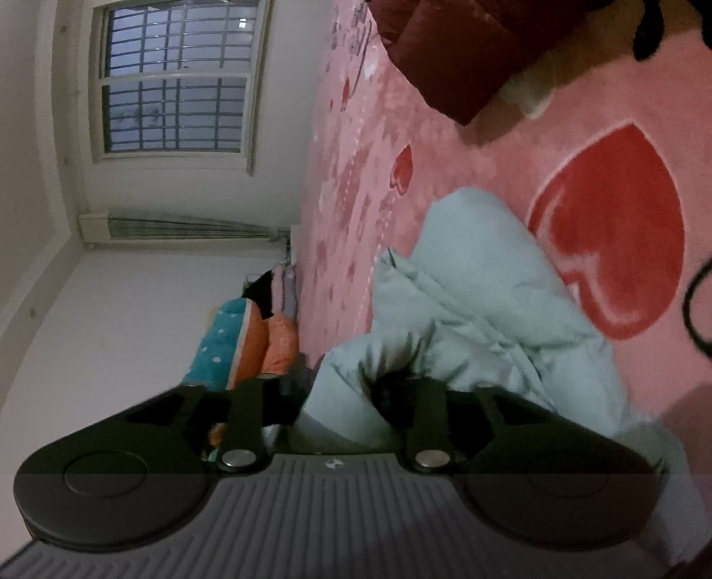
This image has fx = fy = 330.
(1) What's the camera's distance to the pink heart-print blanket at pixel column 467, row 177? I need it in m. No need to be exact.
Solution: Maybe 0.21 m.
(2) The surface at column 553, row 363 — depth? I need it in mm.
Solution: Looks like 98 mm.
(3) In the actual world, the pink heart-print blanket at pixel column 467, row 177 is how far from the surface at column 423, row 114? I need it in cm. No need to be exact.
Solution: approx 12 cm
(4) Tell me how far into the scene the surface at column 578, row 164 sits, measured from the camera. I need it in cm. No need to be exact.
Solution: About 12 cm.
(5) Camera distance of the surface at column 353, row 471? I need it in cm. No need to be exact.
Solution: 6 cm.
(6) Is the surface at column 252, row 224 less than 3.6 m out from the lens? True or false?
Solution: true
